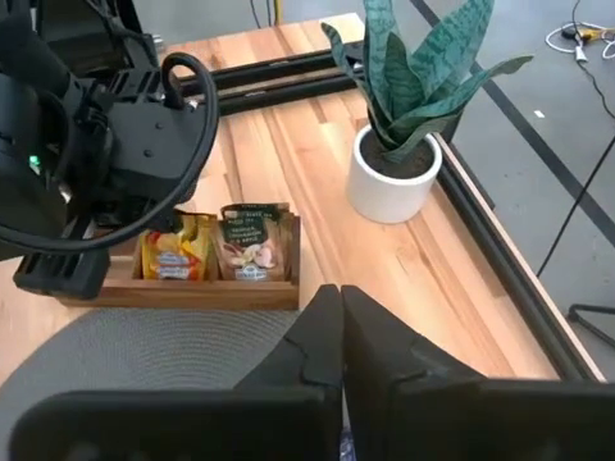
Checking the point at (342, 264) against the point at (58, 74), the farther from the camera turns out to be the point at (342, 264).
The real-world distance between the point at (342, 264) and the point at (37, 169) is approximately 33.6 centimeters.
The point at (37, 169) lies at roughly 16.1 centimeters from the camera.
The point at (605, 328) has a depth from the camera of 129.4 centimeters.
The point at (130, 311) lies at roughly 41.8 centimeters from the camera.
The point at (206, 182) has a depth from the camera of 51.4 centimeters.
